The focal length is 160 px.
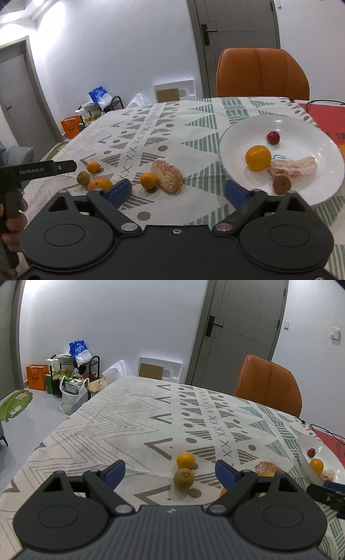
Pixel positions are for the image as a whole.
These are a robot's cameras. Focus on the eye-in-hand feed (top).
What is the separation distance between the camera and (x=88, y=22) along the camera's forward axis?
52.90 inches

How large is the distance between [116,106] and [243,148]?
1.91 meters

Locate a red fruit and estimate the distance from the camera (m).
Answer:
[273,137], 0.246 m

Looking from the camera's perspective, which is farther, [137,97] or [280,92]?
[137,97]

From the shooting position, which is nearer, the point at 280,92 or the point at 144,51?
the point at 280,92

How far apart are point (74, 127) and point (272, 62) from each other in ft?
8.35

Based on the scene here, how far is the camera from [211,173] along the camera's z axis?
0.764ft

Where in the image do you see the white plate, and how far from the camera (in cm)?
[302,133], 22.9 cm

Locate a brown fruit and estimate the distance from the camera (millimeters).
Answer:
(282, 182), 167 millimeters

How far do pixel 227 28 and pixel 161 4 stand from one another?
0.71 m

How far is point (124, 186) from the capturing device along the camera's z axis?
0.12 metres

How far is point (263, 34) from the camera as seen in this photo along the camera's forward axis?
1.17m

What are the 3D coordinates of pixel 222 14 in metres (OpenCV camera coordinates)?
(0.437, -1.236, 1.154)

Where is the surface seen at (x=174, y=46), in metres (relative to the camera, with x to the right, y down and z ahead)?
(-0.027, -0.978, 1.443)

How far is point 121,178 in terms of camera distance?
0.27 metres

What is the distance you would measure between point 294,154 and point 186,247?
26.1 centimetres

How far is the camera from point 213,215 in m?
0.18

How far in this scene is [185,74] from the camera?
1.59 m

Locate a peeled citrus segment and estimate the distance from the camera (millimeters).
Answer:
[167, 175], 232 millimeters

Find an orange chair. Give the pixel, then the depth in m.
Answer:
(262, 73), 0.637 m

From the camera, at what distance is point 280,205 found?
0.07 metres

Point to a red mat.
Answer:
(319, 111)

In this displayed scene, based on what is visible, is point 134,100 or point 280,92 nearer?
point 280,92
